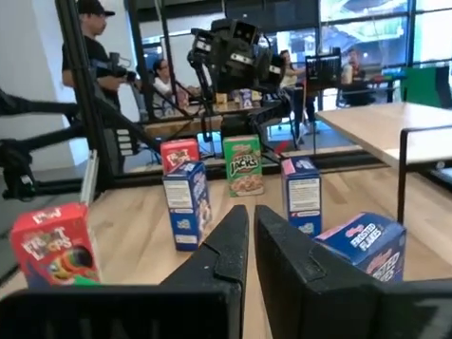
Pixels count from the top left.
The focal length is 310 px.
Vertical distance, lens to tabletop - 24.9cm
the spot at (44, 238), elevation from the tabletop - 8.5cm
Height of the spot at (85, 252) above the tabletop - 5.3cm
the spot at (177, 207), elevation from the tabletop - 5.4cm
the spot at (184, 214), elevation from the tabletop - 4.4cm
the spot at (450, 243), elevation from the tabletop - 0.0cm
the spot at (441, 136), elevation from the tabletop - 14.5cm
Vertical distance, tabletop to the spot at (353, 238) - 11.0cm
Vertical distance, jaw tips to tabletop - 19.3cm
